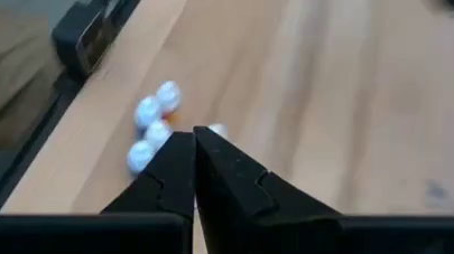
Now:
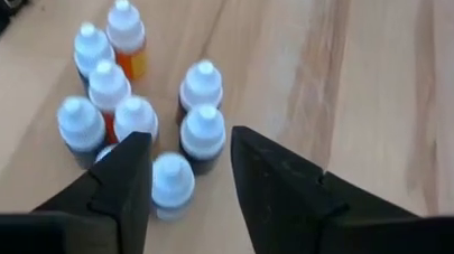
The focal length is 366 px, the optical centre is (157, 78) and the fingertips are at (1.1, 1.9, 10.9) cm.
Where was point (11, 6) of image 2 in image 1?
[89, 72]
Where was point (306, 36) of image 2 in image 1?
[283, 104]
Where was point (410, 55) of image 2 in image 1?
[350, 122]
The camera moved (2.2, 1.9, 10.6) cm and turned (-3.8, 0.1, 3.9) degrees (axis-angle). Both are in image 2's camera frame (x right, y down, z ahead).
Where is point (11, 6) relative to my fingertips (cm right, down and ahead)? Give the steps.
Same point in image 1: (89, 72)
Lens distortion: small
Without the rotation = (89, 72) rotated by (3.8, -0.1, -3.9) degrees = (87, 52)
Parallax in x = 87 - 11 = 76 px
Pixels from centre = 87 - 157 = -70 px
Depth = (focal length * move right - pixels from centre * move ahead) / parallax = (366 * 2.2 - (-70) * 10.6) / 76 = (805.2 - (-742)) / 76 = 1547.2 / 76 = 20.4 cm
Right of the camera = (x - centre x) * depth / focal length = (11 - 157) * 20.4 / 366 = -8.1 cm
Down from the camera = (y - centre y) * depth / focal length = (6 - 78) * 20.4 / 366 = -4.0 cm
From the fingertips = (right, down, depth) - fingertips = (-8.1, -4.0, 20.4) - (1.1, 1.9, 10.9) = (-9.2, -5.9, 9.5) cm
Between the fingers? no
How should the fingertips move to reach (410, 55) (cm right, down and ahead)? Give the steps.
Same point in image 1: (350, 122)
Lens distortion: small
Without the rotation = (350, 122) rotated by (3.8, -0.1, -3.9) degrees = (350, 84)
Parallax in x = 350 - 410 = -60 px
Pixels from centre = 350 - 157 = 193 px
Depth = (focal length * move right - pixels from centre * move ahead) / parallax = (366 * 2.2 - 193 * 10.6) / (-60) = (805.2 - 2045.8) / (-60) = -1240.6 / (-60) = 20.7 cm
Right of the camera ≈ 14.5 cm
Down from the camera ≈ -1.3 cm
From the fingertips = (right, down, depth) - fingertips = (14.5, -1.3, 20.7) - (1.1, 1.9, 10.9) = (13.4, -3.2, 9.8) cm
Between the fingers? no
